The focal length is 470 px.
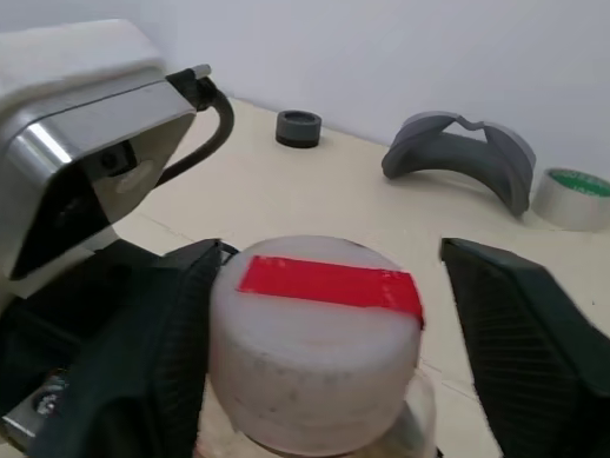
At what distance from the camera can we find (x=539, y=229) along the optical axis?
538 millimetres

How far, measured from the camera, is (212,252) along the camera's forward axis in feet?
0.304

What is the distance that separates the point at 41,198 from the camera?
3.02 inches

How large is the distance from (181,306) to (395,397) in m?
0.044

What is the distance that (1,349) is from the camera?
4.33 inches

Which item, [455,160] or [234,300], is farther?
[455,160]

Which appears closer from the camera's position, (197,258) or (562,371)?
(562,371)

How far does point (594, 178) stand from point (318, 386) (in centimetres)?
61.6

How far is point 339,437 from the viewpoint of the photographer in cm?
8.6

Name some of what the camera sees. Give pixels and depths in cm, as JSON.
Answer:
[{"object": "cap", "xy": [315, 342], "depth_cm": 7.9}]

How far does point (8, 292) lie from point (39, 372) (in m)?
0.020

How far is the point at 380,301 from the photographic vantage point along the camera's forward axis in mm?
86

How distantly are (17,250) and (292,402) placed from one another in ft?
0.190

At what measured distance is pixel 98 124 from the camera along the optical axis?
0.085 meters

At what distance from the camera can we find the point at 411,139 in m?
0.560

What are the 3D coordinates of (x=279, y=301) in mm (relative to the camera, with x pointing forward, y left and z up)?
(86, 5, -13)

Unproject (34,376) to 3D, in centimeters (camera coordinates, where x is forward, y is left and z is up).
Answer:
(10.8, 6.4, -3.5)

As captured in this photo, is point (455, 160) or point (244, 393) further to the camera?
point (455, 160)
